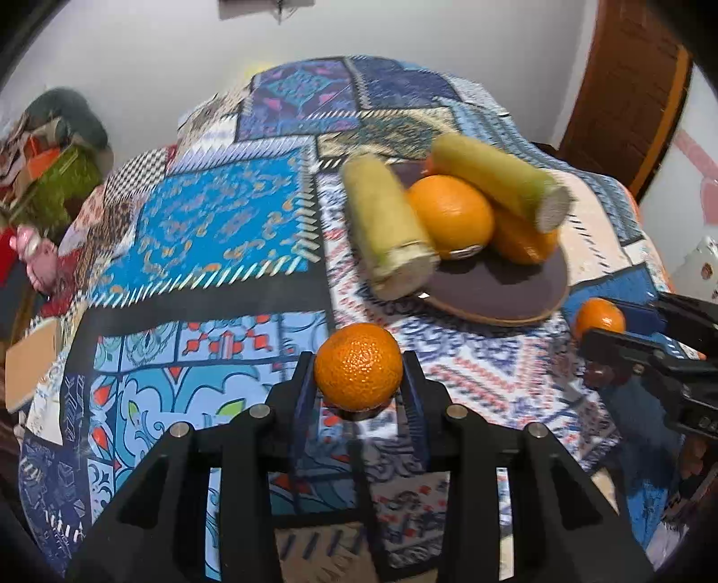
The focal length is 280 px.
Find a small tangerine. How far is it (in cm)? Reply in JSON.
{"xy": [358, 365], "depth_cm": 9.9}
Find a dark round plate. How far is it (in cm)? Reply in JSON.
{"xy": [497, 292], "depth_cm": 17.5}
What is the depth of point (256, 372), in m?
0.137
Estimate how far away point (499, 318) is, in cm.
14.4
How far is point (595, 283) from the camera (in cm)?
19.0
